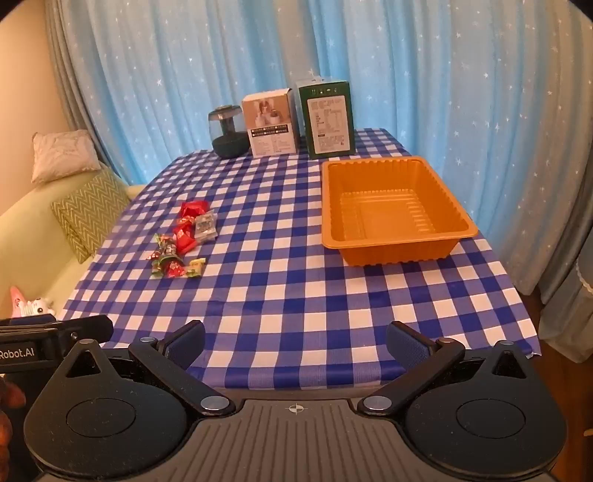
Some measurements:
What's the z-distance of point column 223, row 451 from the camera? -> It's 4.1 centimeters away.
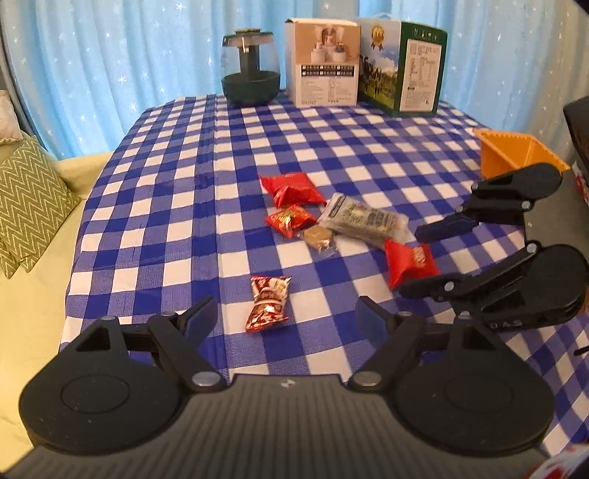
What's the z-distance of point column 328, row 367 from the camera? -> It's 17.8 centimeters away.
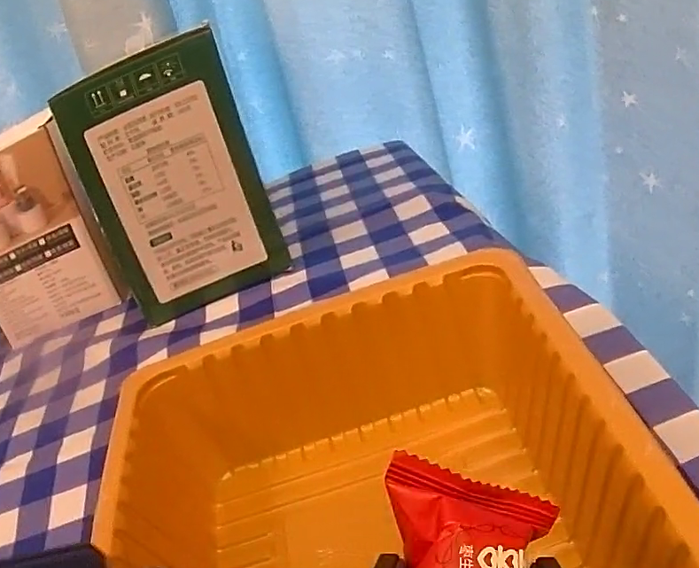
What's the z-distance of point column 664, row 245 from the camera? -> It's 80.8 centimeters away.
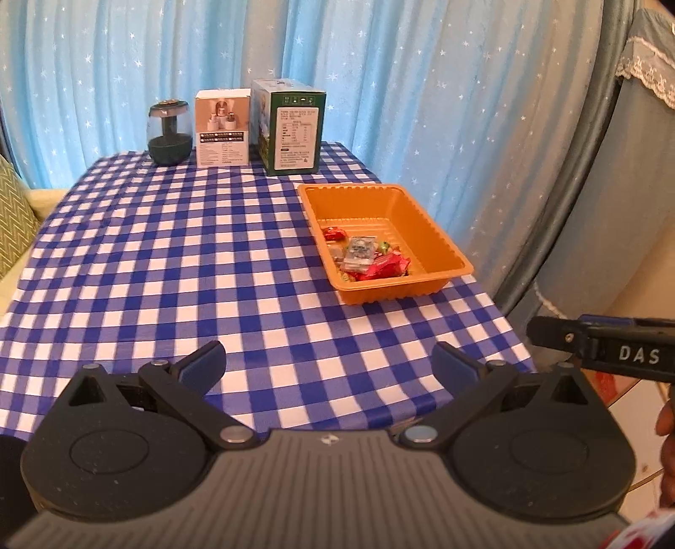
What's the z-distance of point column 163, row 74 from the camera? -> It's 79.9 centimeters away.
